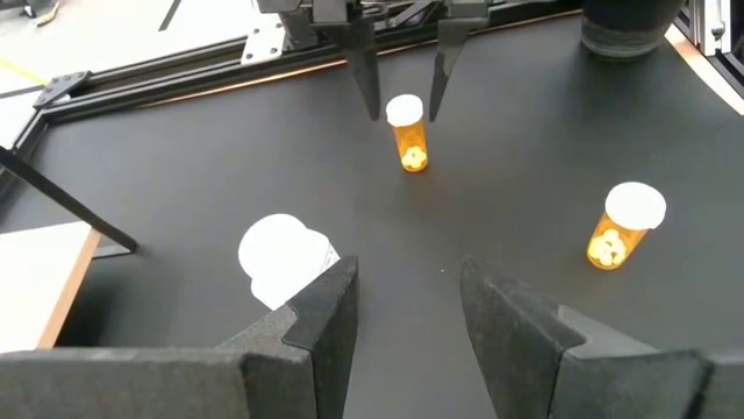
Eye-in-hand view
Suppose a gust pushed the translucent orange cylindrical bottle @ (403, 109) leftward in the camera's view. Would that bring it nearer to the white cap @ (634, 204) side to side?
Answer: No.
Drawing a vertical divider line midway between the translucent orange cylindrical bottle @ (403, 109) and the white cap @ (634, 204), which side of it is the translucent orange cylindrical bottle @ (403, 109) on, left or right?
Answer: Left.
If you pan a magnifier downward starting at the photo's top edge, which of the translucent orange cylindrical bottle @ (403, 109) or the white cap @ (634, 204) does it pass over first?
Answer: The translucent orange cylindrical bottle.
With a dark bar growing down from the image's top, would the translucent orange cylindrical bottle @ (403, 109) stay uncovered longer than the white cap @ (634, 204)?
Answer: No.
